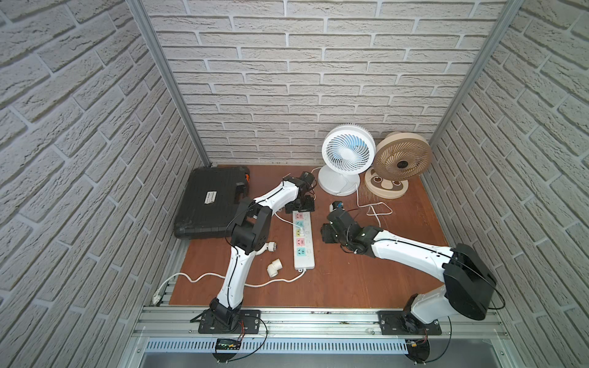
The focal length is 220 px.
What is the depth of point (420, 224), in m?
1.008
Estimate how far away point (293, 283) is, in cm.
83.9
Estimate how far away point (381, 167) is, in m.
0.967
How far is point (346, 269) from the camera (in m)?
0.877
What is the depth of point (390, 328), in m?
0.740
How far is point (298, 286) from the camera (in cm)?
83.6
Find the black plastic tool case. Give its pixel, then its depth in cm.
(213, 199), 98.3 cm
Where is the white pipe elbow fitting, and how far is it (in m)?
(273, 269), 0.844 m
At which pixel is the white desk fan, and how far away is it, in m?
(348, 149), 0.908 m
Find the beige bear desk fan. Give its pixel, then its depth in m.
(399, 158), 0.922 m
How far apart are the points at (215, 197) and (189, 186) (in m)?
0.155
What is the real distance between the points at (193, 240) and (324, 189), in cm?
63.2
